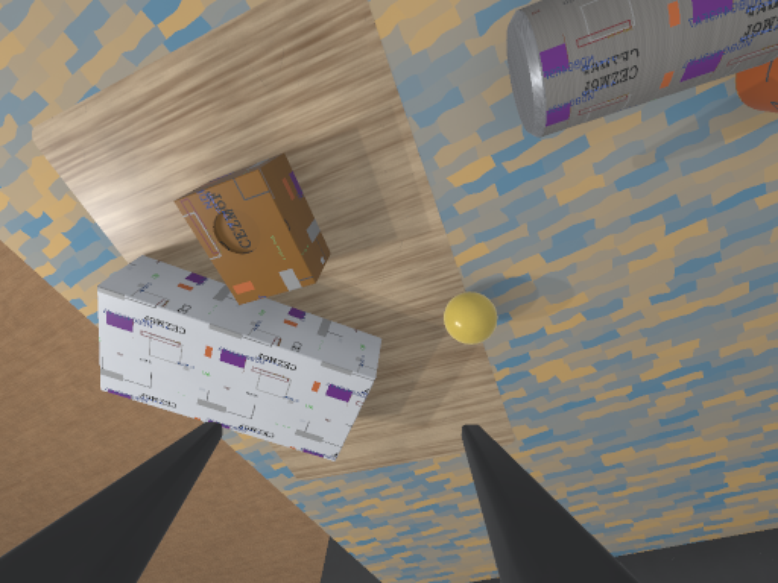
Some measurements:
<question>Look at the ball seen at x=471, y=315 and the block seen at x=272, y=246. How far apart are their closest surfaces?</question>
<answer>4 inches</answer>
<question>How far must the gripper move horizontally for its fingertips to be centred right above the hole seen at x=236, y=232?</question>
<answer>4 inches</answer>
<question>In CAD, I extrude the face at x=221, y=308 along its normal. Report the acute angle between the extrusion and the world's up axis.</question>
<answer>90°</answer>
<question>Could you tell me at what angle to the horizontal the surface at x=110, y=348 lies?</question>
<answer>0°</answer>
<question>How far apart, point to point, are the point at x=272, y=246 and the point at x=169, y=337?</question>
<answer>5 inches</answer>
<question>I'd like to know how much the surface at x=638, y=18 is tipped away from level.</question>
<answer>19°</answer>
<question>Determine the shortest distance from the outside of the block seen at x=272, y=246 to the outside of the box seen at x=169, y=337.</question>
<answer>1 inch</answer>
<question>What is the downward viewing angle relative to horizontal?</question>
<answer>59°</answer>
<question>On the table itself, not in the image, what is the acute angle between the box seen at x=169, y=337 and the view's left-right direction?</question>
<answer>21°</answer>
